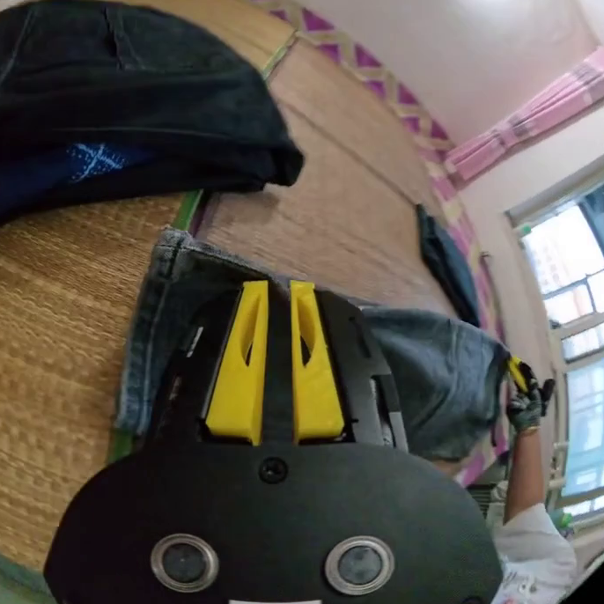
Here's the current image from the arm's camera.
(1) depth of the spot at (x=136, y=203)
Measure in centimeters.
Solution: 19
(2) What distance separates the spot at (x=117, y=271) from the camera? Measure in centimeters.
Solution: 17
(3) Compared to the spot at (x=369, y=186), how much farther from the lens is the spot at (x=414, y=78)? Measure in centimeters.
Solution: 55
